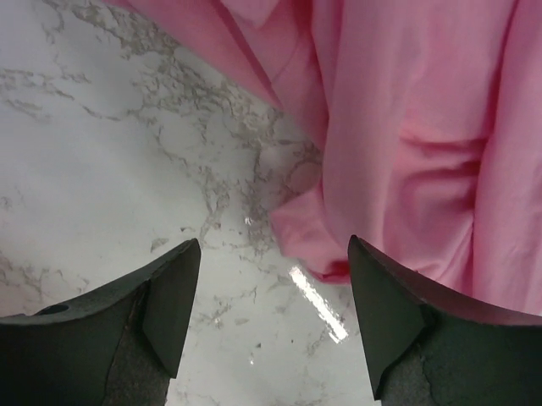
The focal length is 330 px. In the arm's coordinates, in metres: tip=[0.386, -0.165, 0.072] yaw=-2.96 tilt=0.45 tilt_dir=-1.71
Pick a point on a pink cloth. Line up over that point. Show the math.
Pink cloth: pixel (417, 93)
Going straight down, the gripper lands at: (258, 193)
Offset right in the image ≈ 0.083 m
Offset up in the image ≈ 0.058 m
Image right, in the arm's axes = (cos(yaw), sin(yaw)) = (cos(-2.96), sin(-2.96)) = (-0.984, -0.181)
Image up, in the arm's axes = (-sin(yaw), cos(yaw)) = (0.181, -0.984)
Move = offset right · image right + offset up · image up = 0.083 · (-0.984, -0.181) + 0.058 · (0.181, -0.984) = (-0.071, -0.072) m
Goal = tip + move = (0.386, -0.165) + (-0.071, -0.072) = (0.315, -0.237) m
Distance to move = √((-0.071)² + (-0.072)²) = 0.101 m
Lined up before moving (within 0.02 m)? 0.101 ≥ 0.02, so no
